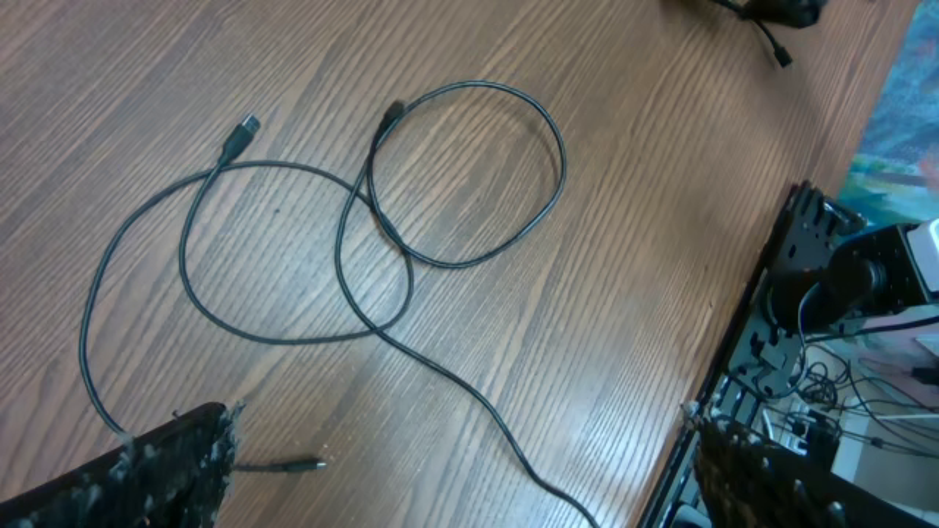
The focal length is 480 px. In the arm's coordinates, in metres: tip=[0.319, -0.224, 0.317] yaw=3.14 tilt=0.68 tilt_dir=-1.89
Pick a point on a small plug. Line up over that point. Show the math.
Small plug: pixel (242, 134)
Where the gripper would land: (376, 370)
Error right in the image ≈ -0.121 m
Error up in the image ≈ 0.197 m
Image right, in the arm's axes = (cos(yaw), sin(yaw)) = (cos(3.14), sin(3.14)) = (-1.000, 0.002)
Image up, in the arm's axes = (-sin(yaw), cos(yaw)) = (-0.002, -1.000)
Move = error right * image right + error up * image up = -0.121 * (-1.000, 0.002) + 0.197 * (-0.002, -1.000) = (0.121, -0.197) m
Target = tip + move = (0.319, -0.224) + (0.121, -0.197) = (0.440, -0.421) m
Length of the move = sqrt(0.121^2 + (-0.197)^2) = 0.231 m
Lined up to begin with (within 0.02 m)? 0.231 >= 0.02, so no
